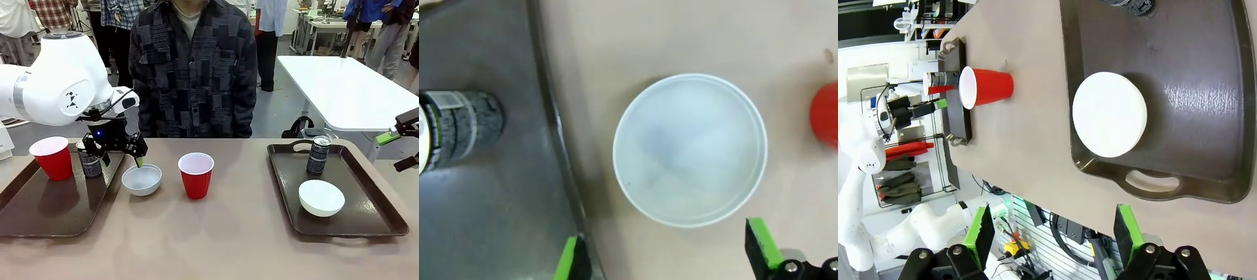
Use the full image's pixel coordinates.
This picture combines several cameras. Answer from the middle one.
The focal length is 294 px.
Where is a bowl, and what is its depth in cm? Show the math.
Position in the image: (689, 149)
Opposite edges: (690, 74), (690, 227)
Span in the image = 227 - 74 = 153 px
Real span ≈ 12.9 cm
Depth = focal length × real span / span in the image = 294 × 12.9 / 153 = 24.8 cm
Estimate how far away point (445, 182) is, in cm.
22.8
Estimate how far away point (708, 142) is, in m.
0.25
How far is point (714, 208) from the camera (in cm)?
24.9
